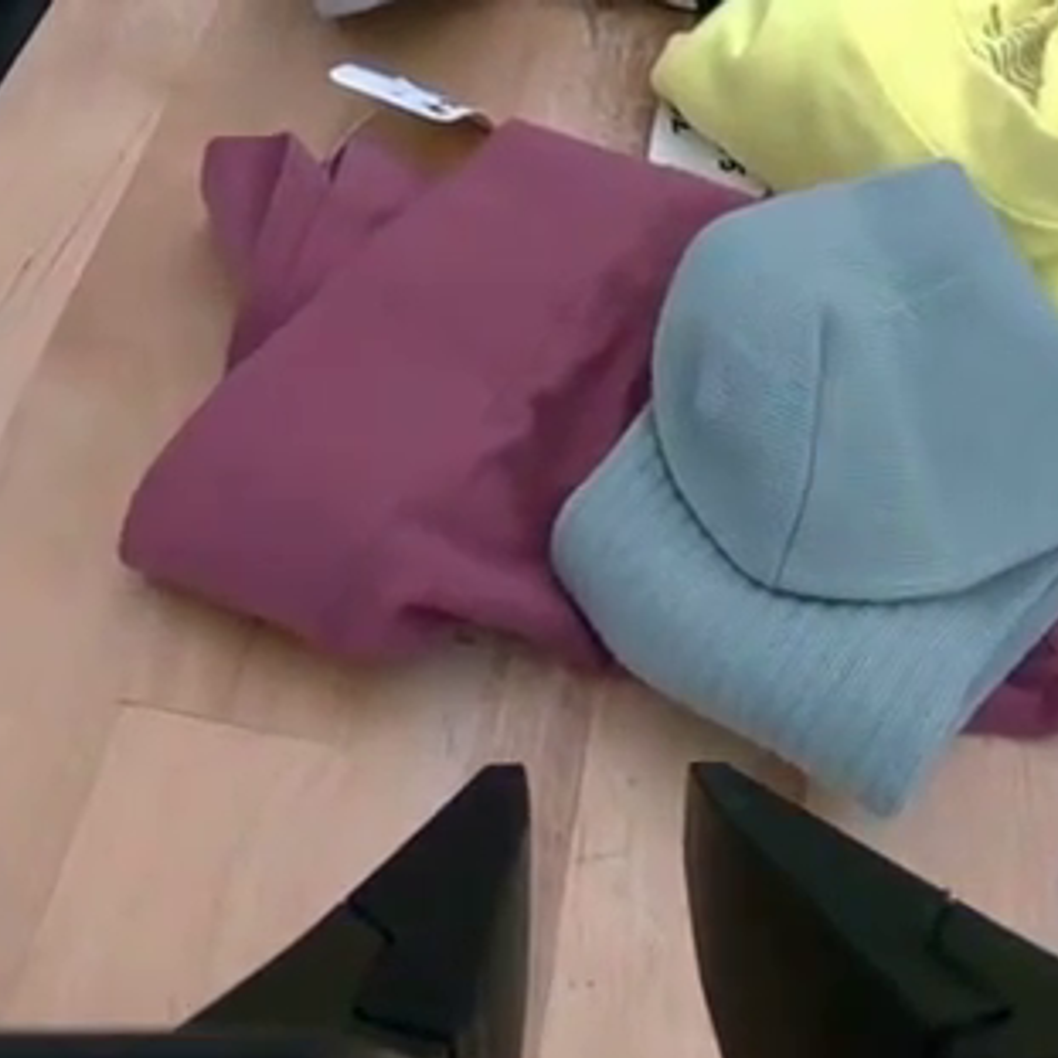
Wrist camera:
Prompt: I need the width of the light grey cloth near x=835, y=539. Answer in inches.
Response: About 4.1 inches.

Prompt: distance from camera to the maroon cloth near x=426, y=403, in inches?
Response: About 8.8 inches.

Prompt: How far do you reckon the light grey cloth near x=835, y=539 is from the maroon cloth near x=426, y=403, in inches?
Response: About 3.3 inches.

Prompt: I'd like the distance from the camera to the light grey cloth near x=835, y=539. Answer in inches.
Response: About 8.3 inches.

